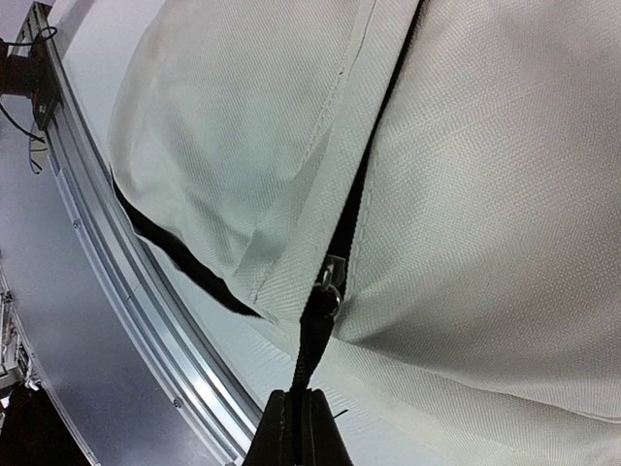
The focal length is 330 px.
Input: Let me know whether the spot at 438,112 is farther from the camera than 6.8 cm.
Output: Yes
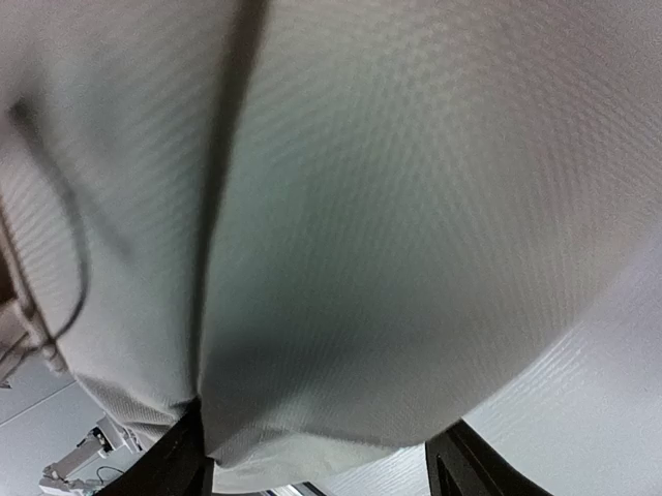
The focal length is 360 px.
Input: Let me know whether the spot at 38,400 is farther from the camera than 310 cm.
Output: No
